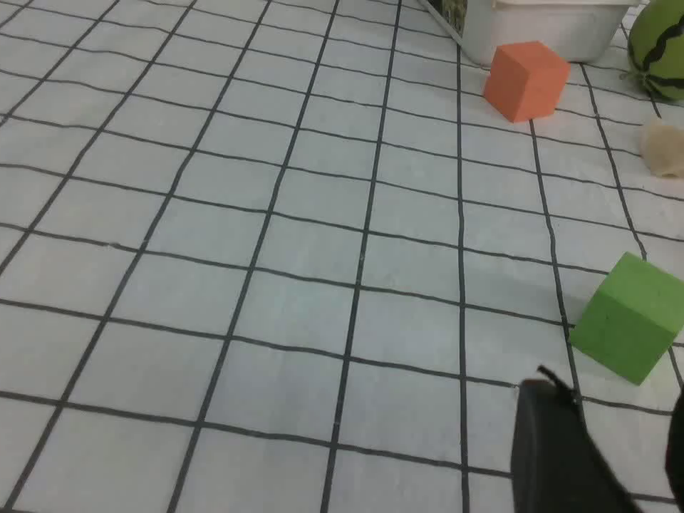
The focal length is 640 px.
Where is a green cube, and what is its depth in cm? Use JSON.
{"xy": [633, 316], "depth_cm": 25.5}
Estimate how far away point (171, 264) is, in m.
0.273
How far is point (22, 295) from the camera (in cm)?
24.9
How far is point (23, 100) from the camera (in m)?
0.335
